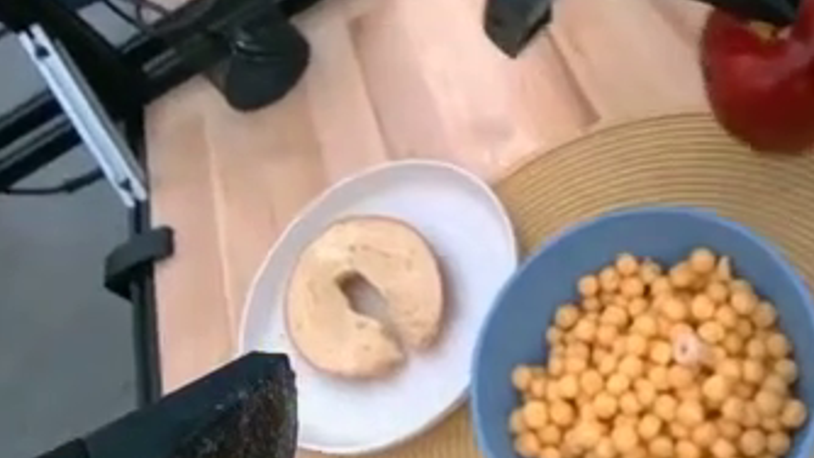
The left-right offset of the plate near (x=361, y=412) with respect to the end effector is 9.4 centimetres to the left.
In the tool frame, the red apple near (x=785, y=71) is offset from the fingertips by 10.9 centimetres to the right, 0.1 centimetres up and 24.8 centimetres forward.
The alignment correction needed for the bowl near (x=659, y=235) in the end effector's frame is 6.0 centimetres to the right and 7.7 centimetres down.
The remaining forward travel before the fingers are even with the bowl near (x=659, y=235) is 25.4 centimetres.
